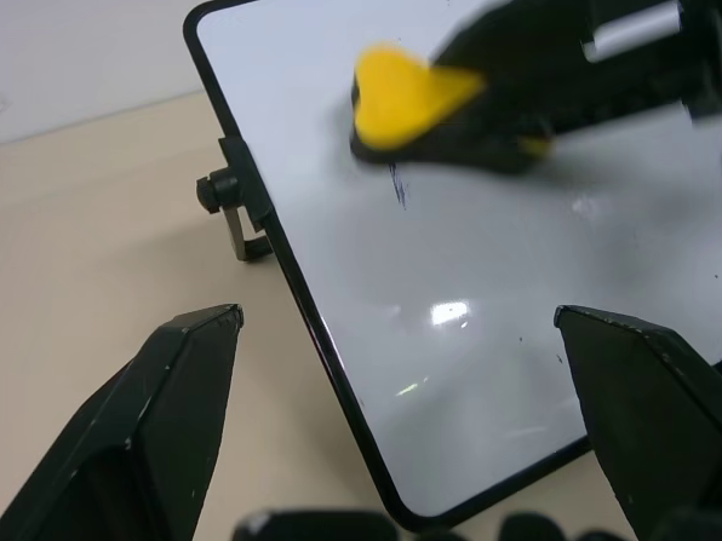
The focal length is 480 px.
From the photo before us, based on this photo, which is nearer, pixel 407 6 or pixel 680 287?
pixel 680 287

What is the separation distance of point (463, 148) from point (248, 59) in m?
0.087

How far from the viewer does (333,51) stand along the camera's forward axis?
0.604ft

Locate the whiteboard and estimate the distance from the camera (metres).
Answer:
(483, 303), 0.156 metres

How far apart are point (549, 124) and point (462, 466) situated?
10.2 cm

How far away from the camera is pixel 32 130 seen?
1.145ft

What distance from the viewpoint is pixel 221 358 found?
9.0 cm

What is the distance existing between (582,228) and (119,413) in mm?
156

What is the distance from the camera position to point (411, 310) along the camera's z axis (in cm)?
15.3

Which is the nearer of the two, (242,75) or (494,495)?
(494,495)

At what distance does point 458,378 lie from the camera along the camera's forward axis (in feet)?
0.484

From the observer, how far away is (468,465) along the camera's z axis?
0.457 ft

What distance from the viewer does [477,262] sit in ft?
0.528

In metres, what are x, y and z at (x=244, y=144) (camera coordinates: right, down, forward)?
(-0.040, -0.043, 0.165)

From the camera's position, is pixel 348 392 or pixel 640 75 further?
pixel 348 392

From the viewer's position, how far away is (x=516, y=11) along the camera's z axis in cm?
13.2

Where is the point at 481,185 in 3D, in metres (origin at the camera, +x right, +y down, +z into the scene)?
(0.043, -0.030, 0.171)

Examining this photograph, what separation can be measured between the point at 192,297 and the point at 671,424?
8.96 inches
